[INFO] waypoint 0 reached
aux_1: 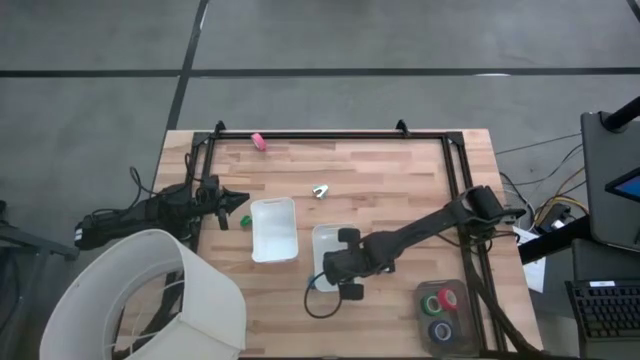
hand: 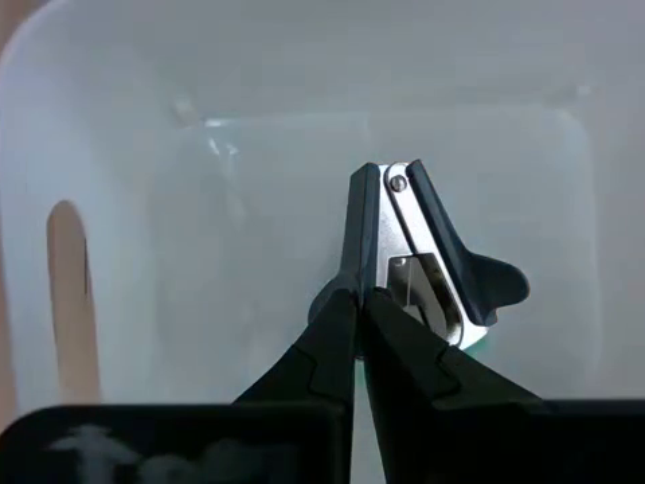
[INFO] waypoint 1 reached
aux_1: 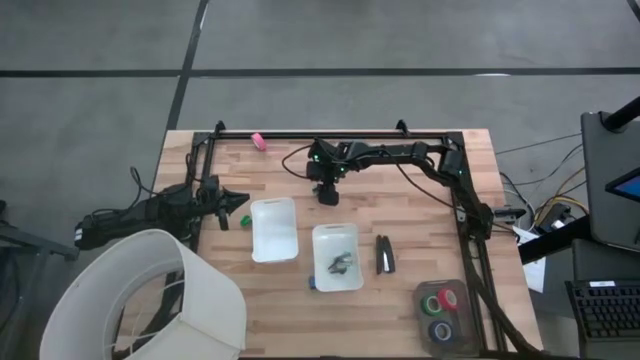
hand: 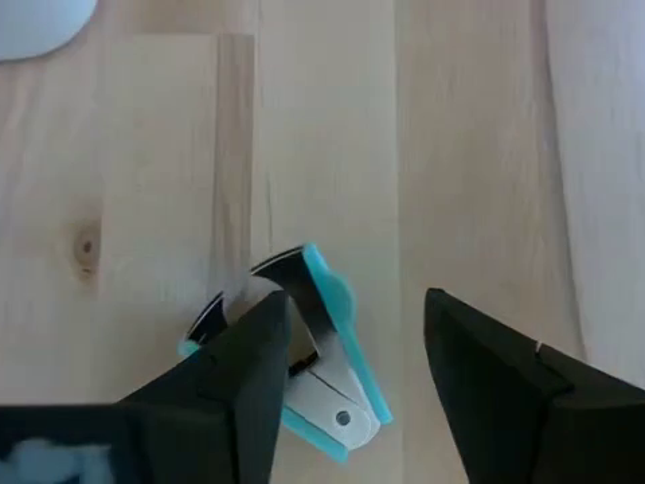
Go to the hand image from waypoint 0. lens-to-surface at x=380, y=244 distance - 131 mm.
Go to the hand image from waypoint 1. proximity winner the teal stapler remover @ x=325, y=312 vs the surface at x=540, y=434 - The surface at x=540, y=434.
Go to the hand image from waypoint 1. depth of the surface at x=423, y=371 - 125 mm.
